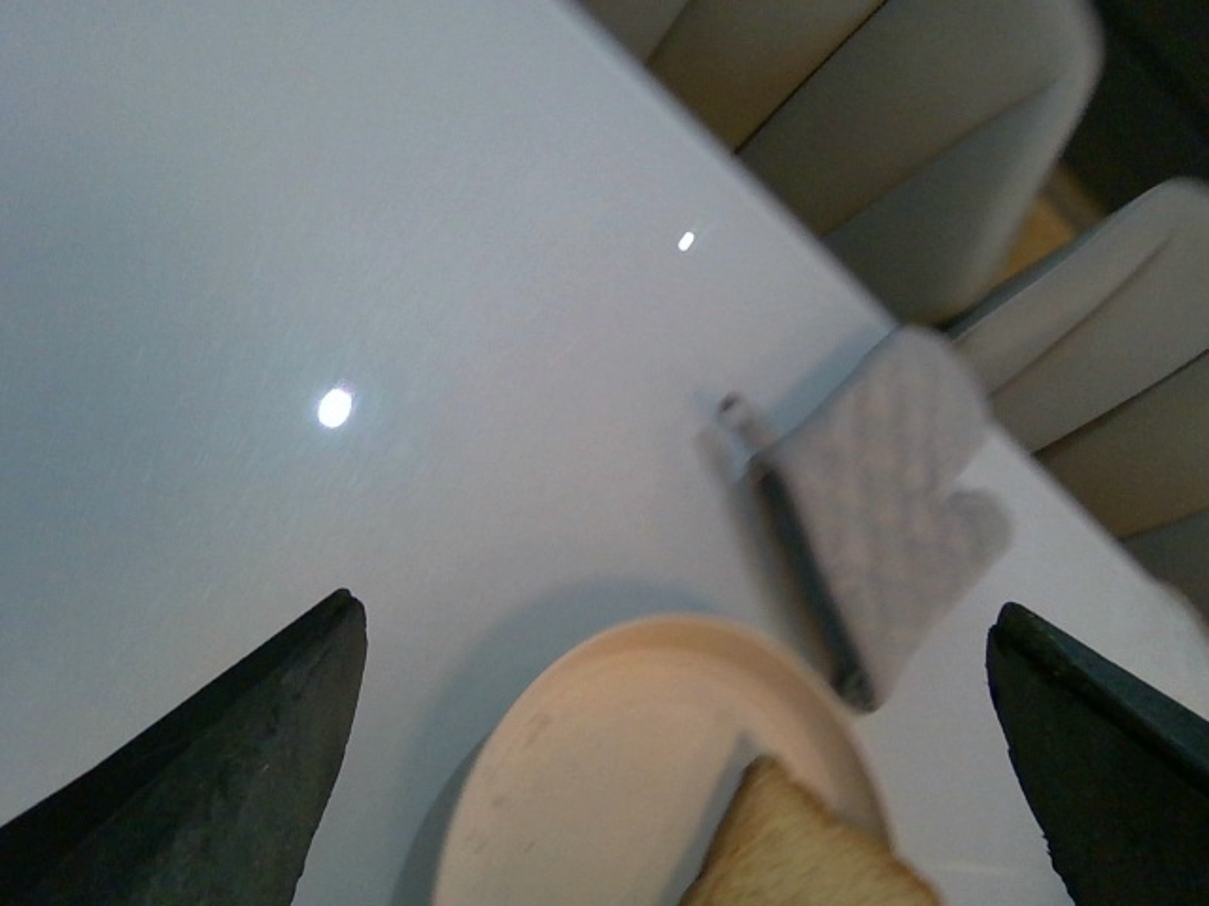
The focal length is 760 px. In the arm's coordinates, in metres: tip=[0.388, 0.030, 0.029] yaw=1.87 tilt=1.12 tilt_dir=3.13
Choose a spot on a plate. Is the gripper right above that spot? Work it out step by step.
Plate: pixel (605, 755)
Spot straight below the gripper: (289, 768)
Error right in the image ≈ 0.120 m
Error up in the image ≈ 0.013 m
Image right, in the arm's axes = (cos(yaw), sin(yaw)) = (cos(1.87), sin(1.87)) = (-0.295, 0.956)
Image up, in the arm's axes = (-sin(yaw), cos(yaw)) = (-0.956, -0.295)
Move = error right × image right + error up × image up = 0.120 × (-0.295, 0.956) + 0.013 × (-0.956, -0.295) = (-0.048, 0.111) m
Goal = tip + move = (0.388, 0.030) + (-0.048, 0.111) = (0.340, 0.141) m
Length of the move = √((-0.048)² + 0.111²) = 0.121 m
Lined up (within 0.02 m)? 0.121 ≥ 0.02, so no
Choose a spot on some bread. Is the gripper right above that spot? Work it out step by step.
Bread: pixel (801, 850)
Spot straight below the gripper: (289, 768)
Error right in the image ≈ 0.205 m
Error up in the image ≈ -0.021 m
Image right, in the arm's axes = (cos(yaw), sin(yaw)) = (cos(1.87), sin(1.87)) = (-0.295, 0.956)
Image up, in the arm's axes = (-sin(yaw), cos(yaw)) = (-0.956, -0.295)
Move = error right × image right + error up × image up = 0.205 × (-0.295, 0.956) + (-0.021) × (-0.956, -0.295) = (-0.040, 0.202) m
Goal = tip + move = (0.388, 0.030) + (-0.040, 0.202) = (0.348, 0.232) m
Length of the move = √((-0.040)² + 0.202²) = 0.206 m
Lined up (within 0.02 m)? 0.206 ≥ 0.02, so no
